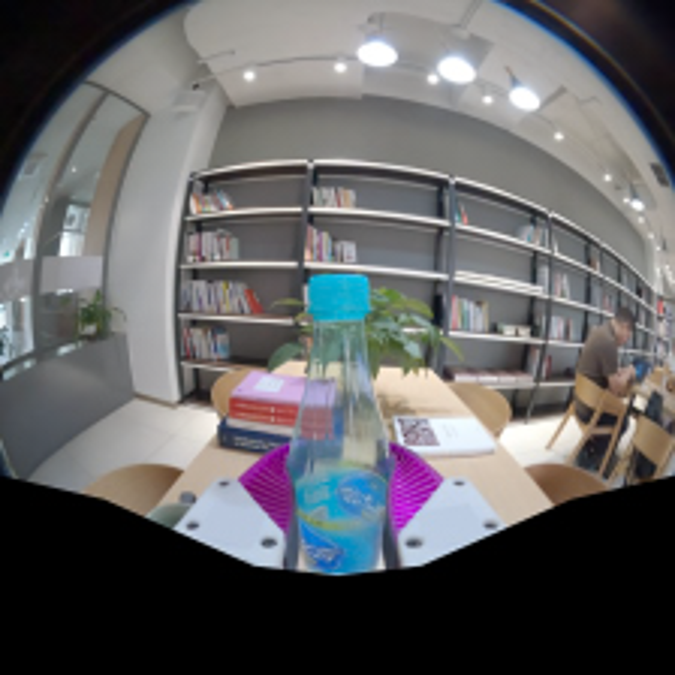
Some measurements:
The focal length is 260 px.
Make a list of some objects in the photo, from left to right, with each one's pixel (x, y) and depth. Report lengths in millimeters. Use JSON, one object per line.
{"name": "wooden chair", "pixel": [221, 390], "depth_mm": 830}
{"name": "dark blue book", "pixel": [233, 438], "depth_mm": 468}
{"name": "white book", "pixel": [423, 435], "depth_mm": 544}
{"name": "wooden chair", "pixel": [483, 402], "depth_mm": 923}

